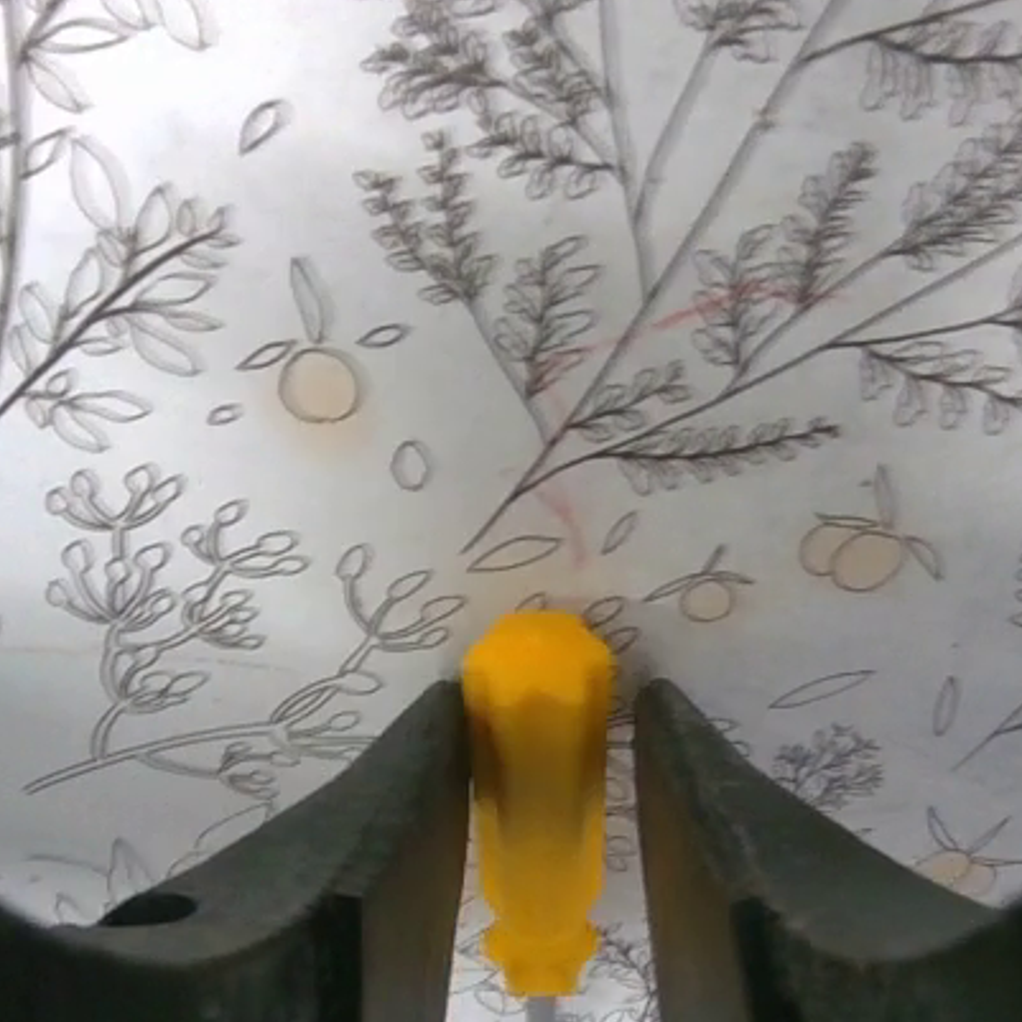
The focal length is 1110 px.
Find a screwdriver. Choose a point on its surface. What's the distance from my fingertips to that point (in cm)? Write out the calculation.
Where the fingertips would meet: pixel (549, 701), depth ≈ 14.9 cm
Screwdriver: pixel (541, 661), depth ≈ 13.6 cm
Forward = object depth - fingertip depth = 13.6 - 14.9 = -1.3 cm
Right of the fingertips ≈ -0.1 cm
Down from the fingertips ≈ -0.7 cm
Straight-line distance = sqrt(forward^2 + right^2 + down^2) = sqrt((-1.3)^2 + (-0.1)^2 + (-0.7)^2) = 1.5 cm
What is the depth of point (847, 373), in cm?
12.3
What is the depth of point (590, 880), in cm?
15.5
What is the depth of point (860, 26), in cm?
10.2
